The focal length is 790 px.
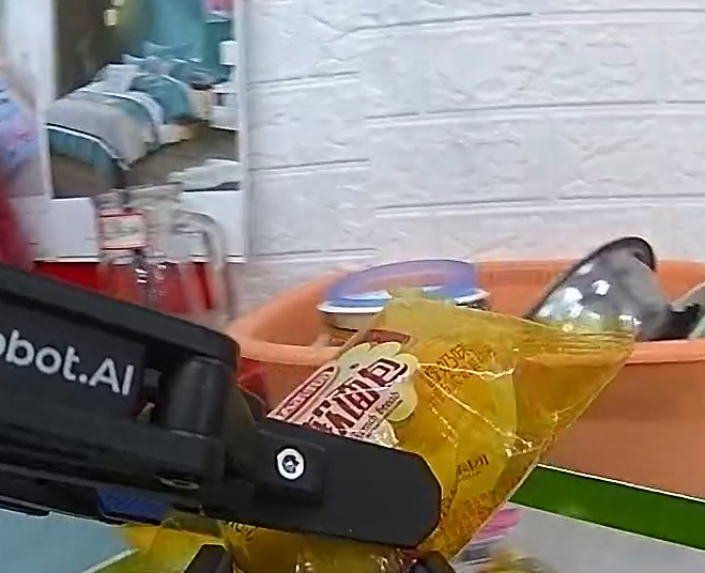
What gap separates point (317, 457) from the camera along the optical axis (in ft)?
0.41

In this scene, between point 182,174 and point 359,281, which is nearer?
point 359,281

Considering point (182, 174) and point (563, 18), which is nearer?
point (563, 18)

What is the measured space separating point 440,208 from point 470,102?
9.0 cm

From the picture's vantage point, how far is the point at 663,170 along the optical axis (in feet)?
1.96

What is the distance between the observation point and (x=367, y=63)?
632mm

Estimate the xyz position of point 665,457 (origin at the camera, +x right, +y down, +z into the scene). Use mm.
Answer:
(164, 86, 388)

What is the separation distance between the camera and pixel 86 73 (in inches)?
26.00

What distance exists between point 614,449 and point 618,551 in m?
0.07

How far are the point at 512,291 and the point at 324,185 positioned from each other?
176 millimetres

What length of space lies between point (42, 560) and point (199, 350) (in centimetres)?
40.9

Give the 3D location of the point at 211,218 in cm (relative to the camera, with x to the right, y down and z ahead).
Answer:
(-10.8, -5.3, 60.9)

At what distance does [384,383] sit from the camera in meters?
0.14

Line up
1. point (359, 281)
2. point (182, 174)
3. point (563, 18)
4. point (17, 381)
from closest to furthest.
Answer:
point (17, 381) < point (359, 281) < point (563, 18) < point (182, 174)

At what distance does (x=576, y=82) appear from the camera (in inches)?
23.66

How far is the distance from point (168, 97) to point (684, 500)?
51.2 cm

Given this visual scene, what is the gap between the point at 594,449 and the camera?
39.1cm

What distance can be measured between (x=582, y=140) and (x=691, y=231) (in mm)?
114

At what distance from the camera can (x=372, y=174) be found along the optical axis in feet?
2.13

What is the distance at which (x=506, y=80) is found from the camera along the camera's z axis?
0.61 meters

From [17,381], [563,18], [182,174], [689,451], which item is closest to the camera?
[17,381]

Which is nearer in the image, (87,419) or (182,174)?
(87,419)

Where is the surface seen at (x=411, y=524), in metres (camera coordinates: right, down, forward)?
(0.010, 0.041, 0.135)
